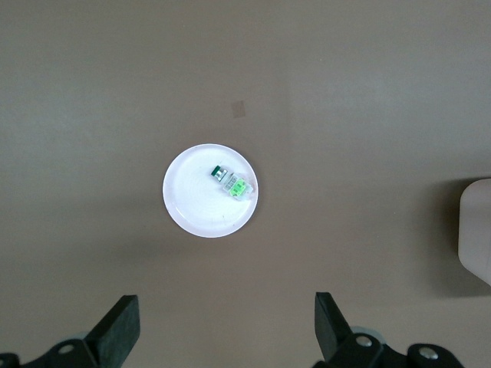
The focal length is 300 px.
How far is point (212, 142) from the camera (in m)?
0.577
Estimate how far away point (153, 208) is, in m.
0.593
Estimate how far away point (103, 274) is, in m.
0.611
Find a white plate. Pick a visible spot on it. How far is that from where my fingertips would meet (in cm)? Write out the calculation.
Where the fingertips would meet: pixel (229, 299), depth ≈ 16.4 cm
White plate: pixel (199, 211), depth ≈ 58.9 cm
Ahead = object depth − fingertip depth = 58.9 − 16.4 = 42.5 cm
Right of the fingertips ≈ -8.5 cm
Down from the fingertips ≈ -1.5 cm
Straight-line distance = √(ahead² + right² + down²) = √(42.5² + (-8.5)² + (-1.5)²) = 43.4 cm
